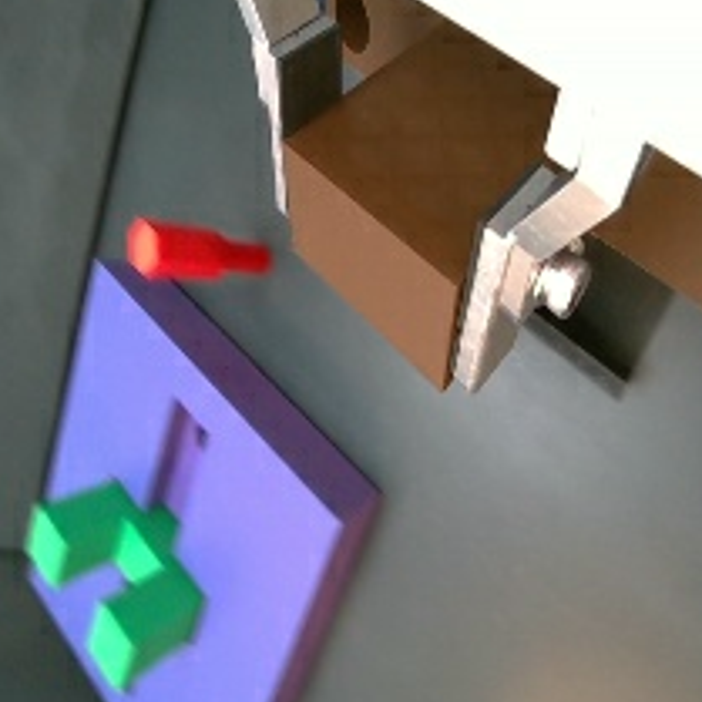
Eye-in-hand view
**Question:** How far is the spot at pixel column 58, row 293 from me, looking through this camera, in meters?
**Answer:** I'd say 0.460 meters.

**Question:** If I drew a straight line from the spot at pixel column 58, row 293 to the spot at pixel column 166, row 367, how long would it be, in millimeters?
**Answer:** Somewhere around 180 millimeters.

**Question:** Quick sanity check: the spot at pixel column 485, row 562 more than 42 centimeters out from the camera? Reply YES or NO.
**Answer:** NO

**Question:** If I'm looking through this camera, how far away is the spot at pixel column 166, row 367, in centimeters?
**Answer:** Somewhere near 34.8 centimeters.

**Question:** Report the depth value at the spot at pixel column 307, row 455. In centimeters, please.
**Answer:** 32.1 centimeters or so.

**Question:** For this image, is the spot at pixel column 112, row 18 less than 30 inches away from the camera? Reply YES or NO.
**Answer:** YES

